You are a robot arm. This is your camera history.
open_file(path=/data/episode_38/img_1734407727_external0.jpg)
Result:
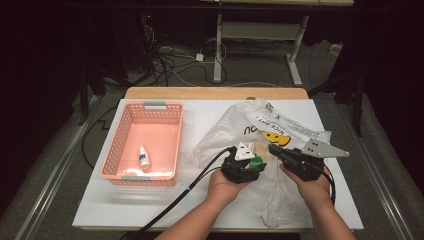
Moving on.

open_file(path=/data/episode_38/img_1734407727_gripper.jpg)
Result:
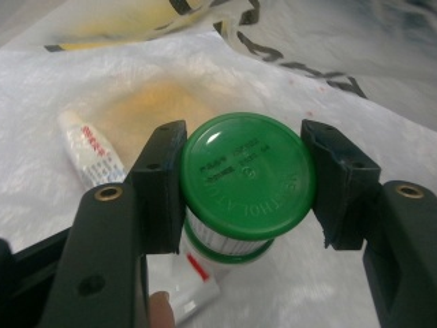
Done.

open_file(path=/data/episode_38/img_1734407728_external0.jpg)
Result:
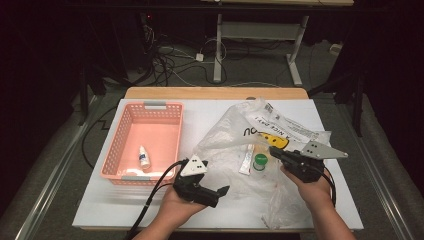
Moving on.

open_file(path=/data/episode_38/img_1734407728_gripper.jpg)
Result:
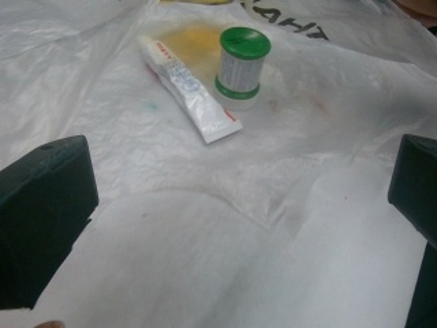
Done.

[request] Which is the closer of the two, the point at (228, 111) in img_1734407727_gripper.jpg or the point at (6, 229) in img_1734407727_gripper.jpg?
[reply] point at (6, 229) in img_1734407727_gripper.jpg
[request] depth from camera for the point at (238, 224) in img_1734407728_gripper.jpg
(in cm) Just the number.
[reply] 19.2
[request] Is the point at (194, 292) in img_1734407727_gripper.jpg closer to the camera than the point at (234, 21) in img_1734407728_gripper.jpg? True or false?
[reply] True
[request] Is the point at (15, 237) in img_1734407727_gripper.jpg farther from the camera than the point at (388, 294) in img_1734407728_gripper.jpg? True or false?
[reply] False
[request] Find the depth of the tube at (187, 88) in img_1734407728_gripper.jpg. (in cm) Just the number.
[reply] 24.5
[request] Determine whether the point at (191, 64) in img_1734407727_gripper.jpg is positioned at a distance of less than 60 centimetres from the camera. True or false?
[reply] True
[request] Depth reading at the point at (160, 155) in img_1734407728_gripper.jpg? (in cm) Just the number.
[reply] 21.6
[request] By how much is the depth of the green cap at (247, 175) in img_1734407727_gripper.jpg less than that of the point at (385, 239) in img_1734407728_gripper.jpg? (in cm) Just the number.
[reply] 11.8
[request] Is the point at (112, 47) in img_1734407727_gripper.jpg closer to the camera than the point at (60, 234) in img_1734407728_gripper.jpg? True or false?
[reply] False
